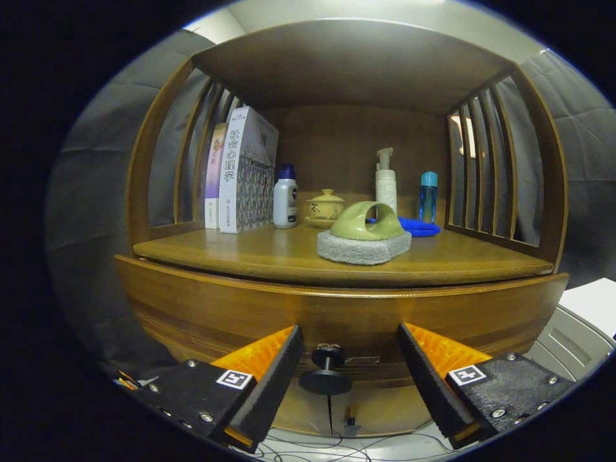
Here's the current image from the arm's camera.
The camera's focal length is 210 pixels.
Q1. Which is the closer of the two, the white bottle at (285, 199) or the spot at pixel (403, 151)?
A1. The white bottle at (285, 199).

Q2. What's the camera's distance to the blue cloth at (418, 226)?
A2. About 32.2 centimetres.

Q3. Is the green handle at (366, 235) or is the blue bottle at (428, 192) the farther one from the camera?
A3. The blue bottle.

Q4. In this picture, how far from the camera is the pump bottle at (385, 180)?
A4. About 38.8 centimetres.

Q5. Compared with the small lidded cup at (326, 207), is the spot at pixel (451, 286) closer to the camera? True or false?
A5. True.

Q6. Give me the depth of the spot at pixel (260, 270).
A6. About 17.3 centimetres.

